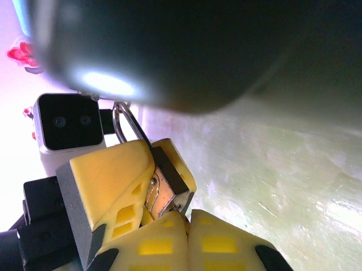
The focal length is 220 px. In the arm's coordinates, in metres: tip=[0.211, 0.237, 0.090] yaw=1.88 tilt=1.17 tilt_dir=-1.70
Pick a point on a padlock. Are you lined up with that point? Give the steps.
Padlock: pixel (165, 189)
Going straight down, the gripper lands at: (311, 194)
Offset right in the picture ~ -0.001 m
Offset up in the picture ~ 0.015 m
Picture right, in the arm's axes = (cos(yaw), sin(yaw)) = (cos(1.88), sin(1.88)) = (-0.304, 0.953)
Picture up, in the arm's axes = (-sin(yaw), cos(yaw)) = (-0.953, -0.304)
Move = offset right * picture right + offset up * picture up = -0.001 * (-0.304, 0.953) + 0.015 * (-0.953, -0.304) = (-0.014, -0.006) m
New position = tip + move = (0.211, 0.237) + (-0.014, -0.006) = (0.197, 0.231) m
Distance to move = sqrt((-0.014)**2 + (-0.006)**2) = 0.015 m
Lined up (within 0.02 m)? 0.015 < 0.02, so yes
